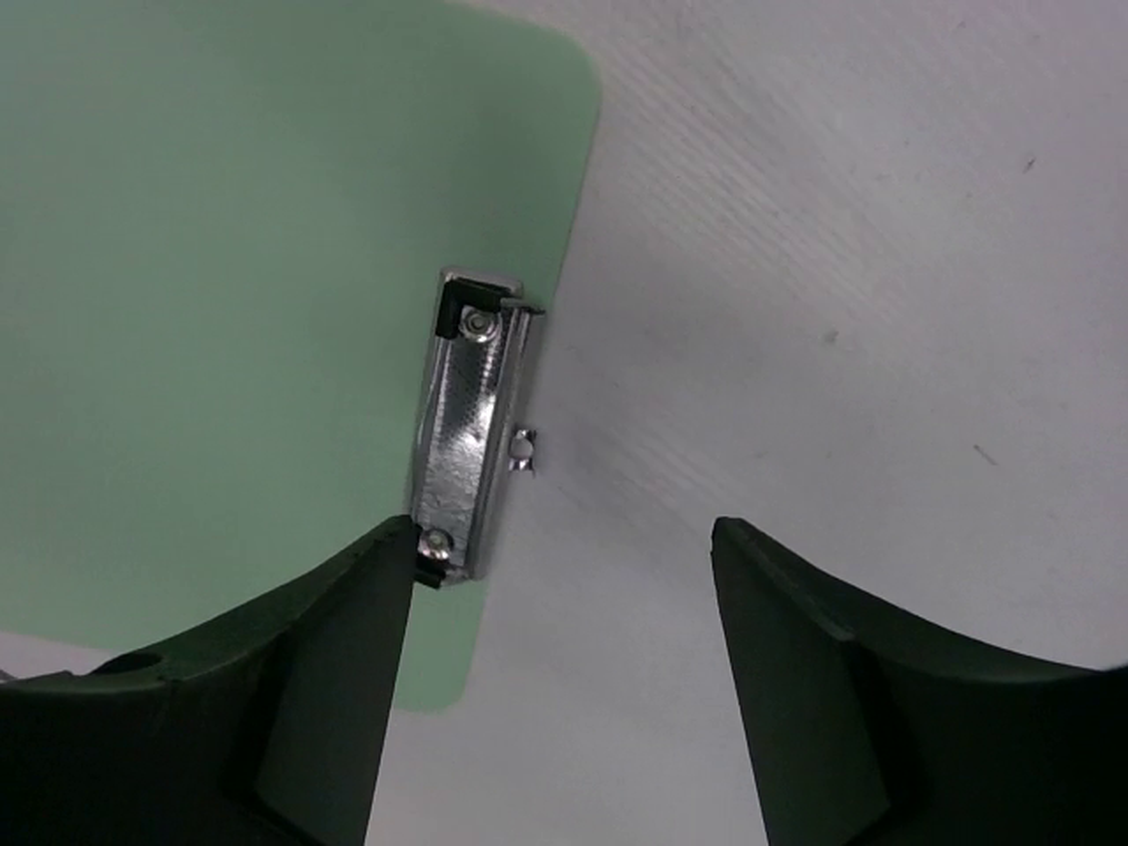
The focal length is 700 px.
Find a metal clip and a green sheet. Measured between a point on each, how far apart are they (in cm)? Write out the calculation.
Metal clip: at (483, 321), depth ≈ 18.4 cm
Green sheet: at (244, 184), depth ≈ 17.7 cm
Gap across the image ≈ 7.0 cm
Depth gap = 18.4 - 17.7 = 0.7 cm
Total distance = sqrt(gap across the image^2 + depth gap^2) = sqrt(7.0^2 + 0.7^2) = 7.0 cm
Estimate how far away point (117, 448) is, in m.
0.21
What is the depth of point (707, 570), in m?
0.22
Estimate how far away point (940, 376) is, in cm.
19.6
